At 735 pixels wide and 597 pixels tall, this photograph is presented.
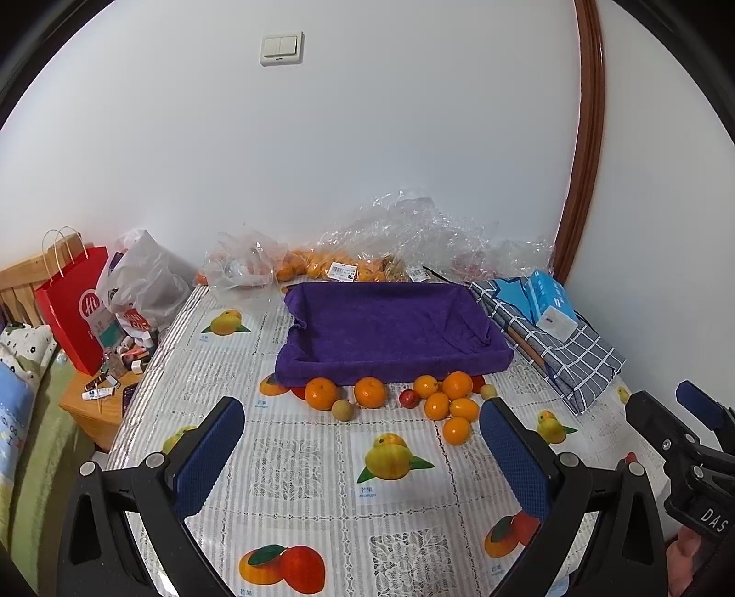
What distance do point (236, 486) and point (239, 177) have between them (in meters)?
0.597

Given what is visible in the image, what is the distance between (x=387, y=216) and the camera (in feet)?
2.016

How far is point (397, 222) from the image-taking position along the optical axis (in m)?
0.618

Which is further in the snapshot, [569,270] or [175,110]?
[569,270]

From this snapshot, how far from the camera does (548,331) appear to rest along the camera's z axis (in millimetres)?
471

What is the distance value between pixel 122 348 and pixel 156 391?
43.9 cm

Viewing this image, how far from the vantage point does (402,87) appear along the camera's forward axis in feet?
1.487

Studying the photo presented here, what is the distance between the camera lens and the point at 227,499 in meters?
0.226

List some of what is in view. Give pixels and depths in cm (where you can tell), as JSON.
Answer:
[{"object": "fruit-print cloth", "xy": [322, 464], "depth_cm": 27.9}, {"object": "brownish round fruit", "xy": [343, 410], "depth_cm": 32.1}, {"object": "red paper bag", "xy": [76, 303]}, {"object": "small red fruit", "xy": [408, 398], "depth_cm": 34.6}, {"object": "purple towel", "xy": [391, 322], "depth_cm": 49.2}]

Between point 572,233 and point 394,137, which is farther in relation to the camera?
point 572,233

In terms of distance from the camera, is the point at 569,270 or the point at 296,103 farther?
the point at 569,270

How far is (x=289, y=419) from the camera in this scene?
0.324m

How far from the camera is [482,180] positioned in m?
0.590

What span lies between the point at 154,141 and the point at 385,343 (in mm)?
710

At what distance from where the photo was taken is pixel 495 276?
61.1cm

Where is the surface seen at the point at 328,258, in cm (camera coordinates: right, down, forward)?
(-7.4, -13.2, 60.3)

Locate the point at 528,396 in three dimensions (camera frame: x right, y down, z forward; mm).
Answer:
(259, 121, 374)

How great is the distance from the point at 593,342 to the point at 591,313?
0.767ft
